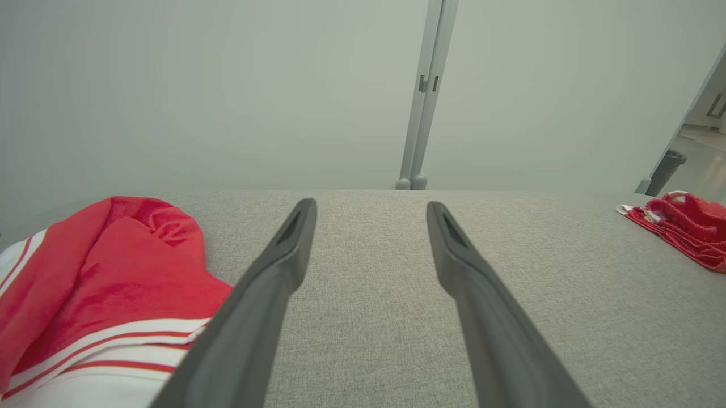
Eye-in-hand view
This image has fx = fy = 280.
Along the viewing direction, how far away is the spot at pixel <138, 53>? -> 18.4 inches
which of the spot at pixel <135, 59> and the spot at pixel <385, 307> does the camera see from farther away -> The spot at pixel <135, 59>
Tell me the distance from the viewpoint to the spot at pixel <288, 282>. -> 3.0 inches
For the log: distance between the spot at pixel <288, 282> and the spot at pixel <249, 67>? -> 21.7 inches
